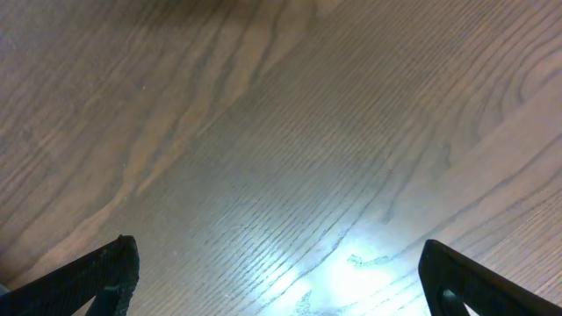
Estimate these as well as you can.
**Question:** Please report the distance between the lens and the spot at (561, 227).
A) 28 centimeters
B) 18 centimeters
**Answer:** A

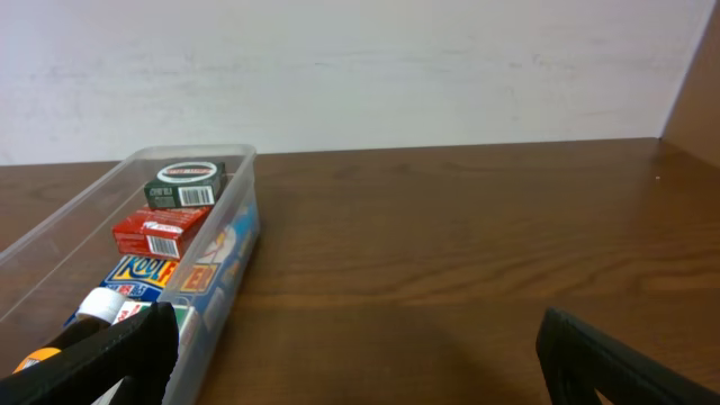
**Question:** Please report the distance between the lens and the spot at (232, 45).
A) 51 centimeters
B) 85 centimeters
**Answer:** A

